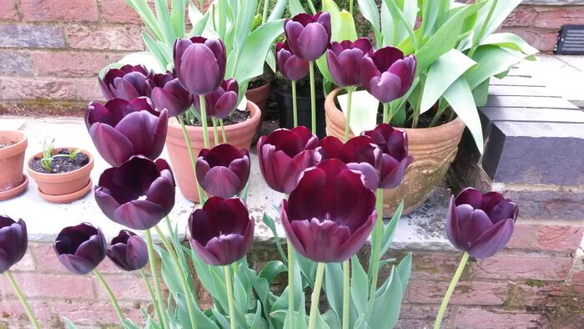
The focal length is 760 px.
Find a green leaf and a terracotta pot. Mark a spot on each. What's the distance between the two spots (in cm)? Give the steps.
Green leaf: pixel (465, 108), depth ~ 146.1 cm
Terracotta pot: pixel (423, 151), depth ~ 154.8 cm
Offset in the image plane ~ 10.4 cm
Depth offset = 154.8 - 146.1 = 8.7 cm
Straight-line distance = sqrt(offset in the image plane**2 + depth offset**2) = sqrt(10.4**2 + 8.7**2) = 13.6 cm
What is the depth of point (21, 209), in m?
1.729
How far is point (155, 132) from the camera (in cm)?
105.4
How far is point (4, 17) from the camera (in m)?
2.189
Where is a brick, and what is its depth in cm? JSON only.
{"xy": [522, 268], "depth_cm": 168.0}
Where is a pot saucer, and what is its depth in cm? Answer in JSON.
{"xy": [67, 196], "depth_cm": 173.5}
